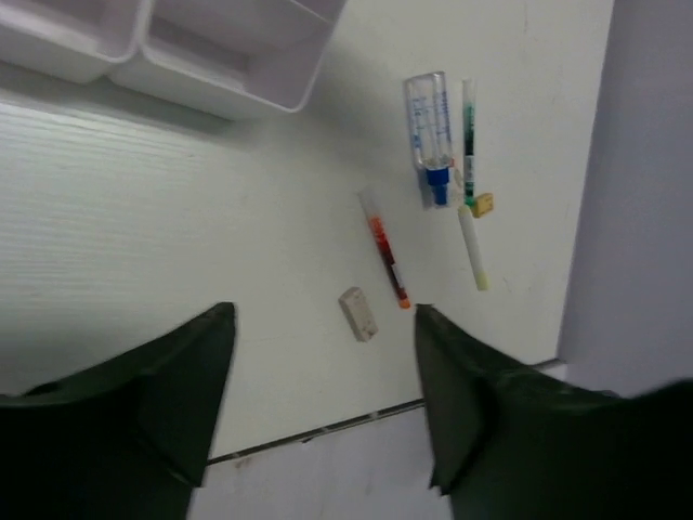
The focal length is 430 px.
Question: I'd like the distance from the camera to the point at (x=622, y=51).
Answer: Around 72.7 centimetres

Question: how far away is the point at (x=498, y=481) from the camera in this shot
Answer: Around 7.0 centimetres

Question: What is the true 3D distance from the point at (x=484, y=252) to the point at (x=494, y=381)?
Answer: Around 49.6 centimetres

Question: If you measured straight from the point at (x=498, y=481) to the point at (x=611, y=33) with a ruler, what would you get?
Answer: Around 88.7 centimetres

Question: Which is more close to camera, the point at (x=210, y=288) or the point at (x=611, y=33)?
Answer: The point at (x=210, y=288)

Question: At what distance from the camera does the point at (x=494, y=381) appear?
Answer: Around 7.9 centimetres

